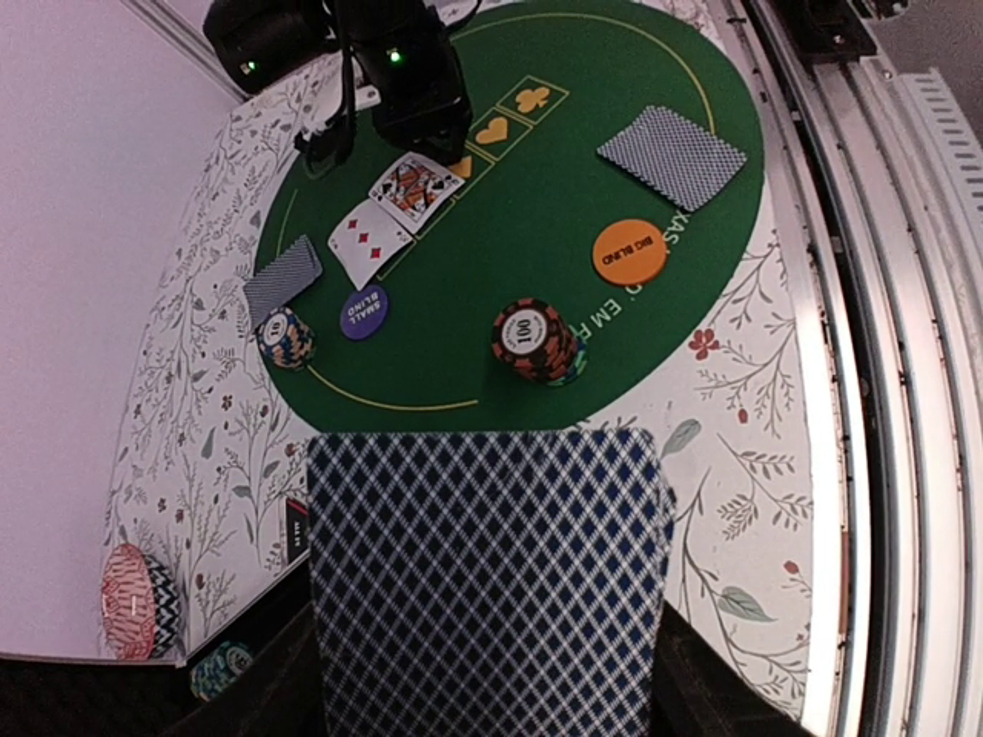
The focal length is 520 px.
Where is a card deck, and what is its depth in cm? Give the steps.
Pixel: (415, 185)
Endpoints: (389, 214), (437, 164)
Span in pixels = √((437 − 389)² + (214 − 164)²) = 69 px
Physical span ≈ 6.0 cm
Distance from the camera = focal length × physical span / span in pixels = 520 × 6.0 / 69 = 45.2 cm
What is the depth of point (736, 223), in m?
0.299
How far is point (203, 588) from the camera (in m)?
0.396
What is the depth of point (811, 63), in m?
0.307
